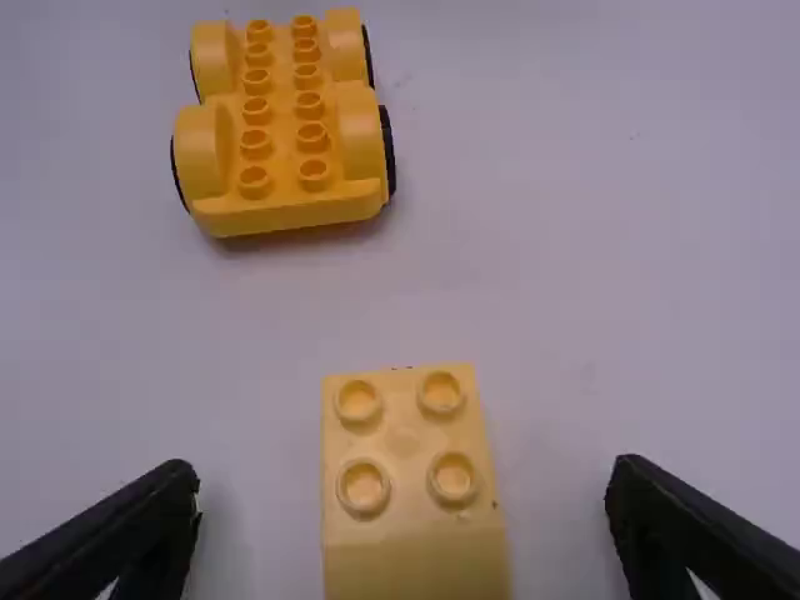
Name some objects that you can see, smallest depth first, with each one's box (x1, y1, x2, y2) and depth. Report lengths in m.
yellow toy brick: [321, 364, 510, 600], 0.087 m
yellow toy brick: [171, 9, 395, 238], 0.145 m

